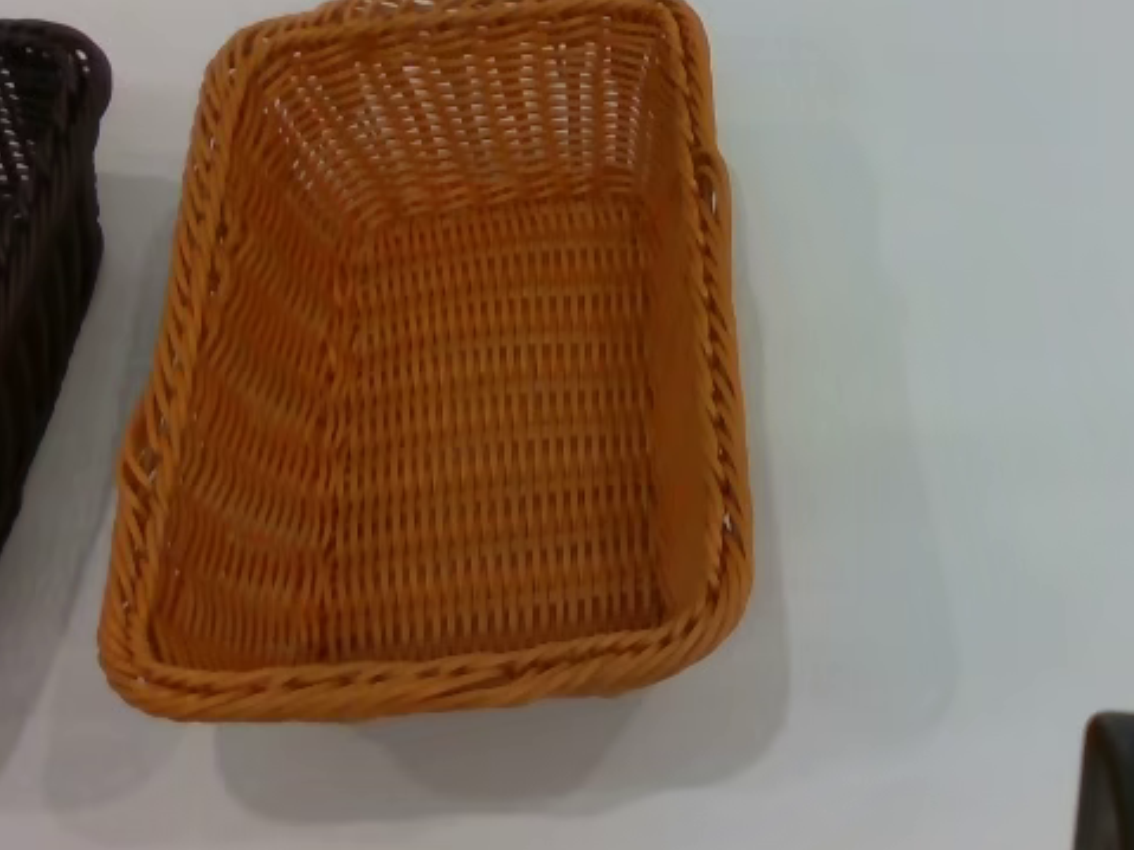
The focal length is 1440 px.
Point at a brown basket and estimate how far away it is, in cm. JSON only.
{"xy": [450, 384], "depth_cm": 56.4}
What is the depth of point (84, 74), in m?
0.569
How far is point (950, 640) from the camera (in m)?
0.498
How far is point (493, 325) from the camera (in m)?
0.580
